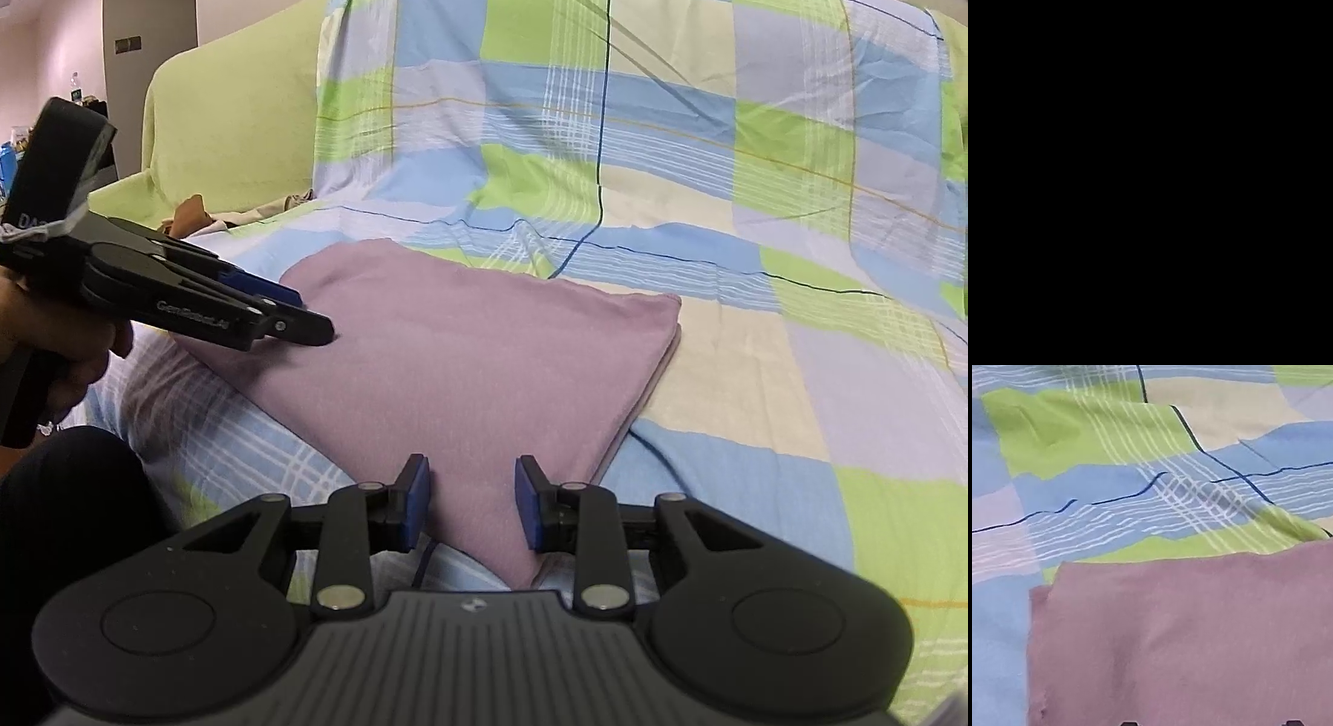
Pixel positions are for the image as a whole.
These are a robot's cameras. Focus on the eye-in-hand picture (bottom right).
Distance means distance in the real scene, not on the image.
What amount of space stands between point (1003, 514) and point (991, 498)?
35 millimetres

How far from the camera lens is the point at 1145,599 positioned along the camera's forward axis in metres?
0.211

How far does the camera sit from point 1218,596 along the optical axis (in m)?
0.213

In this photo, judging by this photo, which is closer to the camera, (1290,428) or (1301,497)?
(1301,497)

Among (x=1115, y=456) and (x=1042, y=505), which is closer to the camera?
(x=1042, y=505)

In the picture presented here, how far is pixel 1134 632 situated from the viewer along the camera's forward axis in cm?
19.5

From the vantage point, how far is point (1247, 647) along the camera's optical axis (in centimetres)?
18.7

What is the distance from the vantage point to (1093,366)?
1.525 feet

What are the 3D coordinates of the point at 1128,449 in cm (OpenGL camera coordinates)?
(-2.2, 8.3, -42.4)

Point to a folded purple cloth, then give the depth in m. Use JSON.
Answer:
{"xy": [1299, 645], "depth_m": 0.186}

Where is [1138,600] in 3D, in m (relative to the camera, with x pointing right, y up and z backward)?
(-0.006, -0.023, -0.210)

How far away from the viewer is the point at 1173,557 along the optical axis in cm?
26.7

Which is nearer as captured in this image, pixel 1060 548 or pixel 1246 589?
pixel 1246 589

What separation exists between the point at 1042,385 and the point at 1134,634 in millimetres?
336

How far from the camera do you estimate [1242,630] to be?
0.644ft

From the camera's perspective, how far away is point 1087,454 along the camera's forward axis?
419 mm

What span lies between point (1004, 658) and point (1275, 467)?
0.250 meters

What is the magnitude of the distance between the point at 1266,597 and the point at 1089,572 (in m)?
0.083
